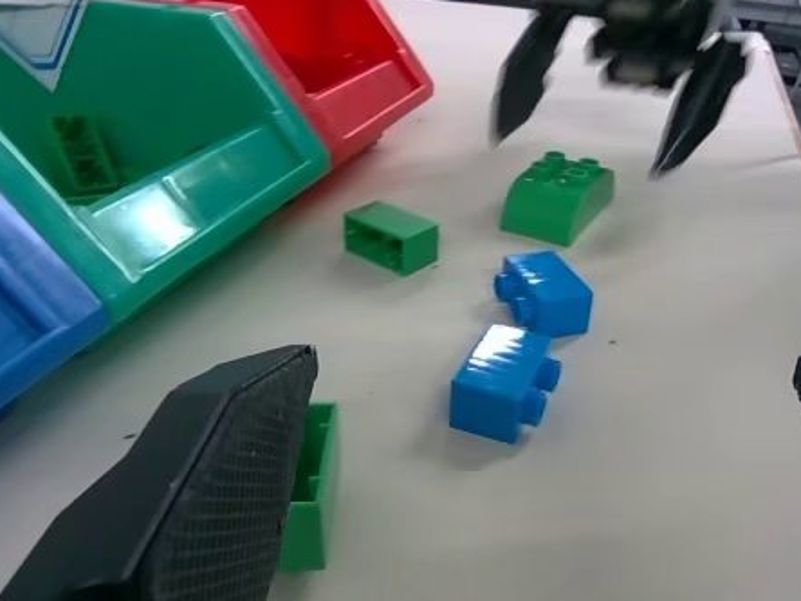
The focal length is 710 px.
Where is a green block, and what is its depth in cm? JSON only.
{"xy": [556, 199], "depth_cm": 29.3}
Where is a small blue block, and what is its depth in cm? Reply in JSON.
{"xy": [549, 298], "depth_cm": 22.8}
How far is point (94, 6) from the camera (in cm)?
26.7
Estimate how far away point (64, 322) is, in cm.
16.1
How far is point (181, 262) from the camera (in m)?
0.20
